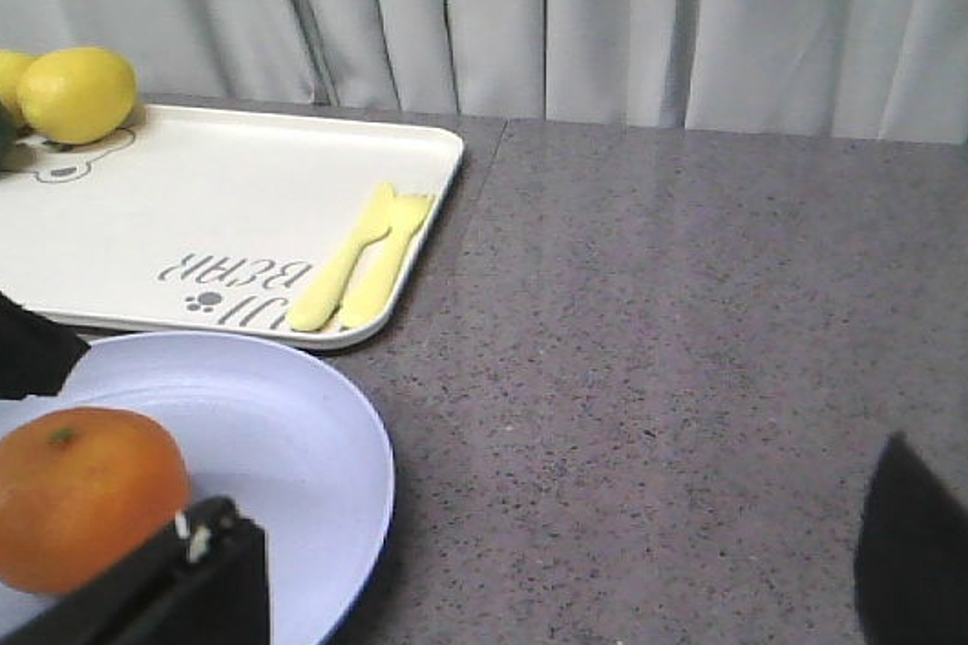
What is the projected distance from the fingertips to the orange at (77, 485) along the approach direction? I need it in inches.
Approximately 7.3 inches.
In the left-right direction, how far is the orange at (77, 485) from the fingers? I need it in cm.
Left by 17.0 centimeters.
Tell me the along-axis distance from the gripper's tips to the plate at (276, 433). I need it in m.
Approximately 0.272 meters.
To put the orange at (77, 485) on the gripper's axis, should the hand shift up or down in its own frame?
Down.
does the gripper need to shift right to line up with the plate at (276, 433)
Nope.
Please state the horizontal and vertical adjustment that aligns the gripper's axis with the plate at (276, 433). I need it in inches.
Left by 4.9 inches, then down by 5.1 inches.
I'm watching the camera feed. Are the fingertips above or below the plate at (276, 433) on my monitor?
Below.
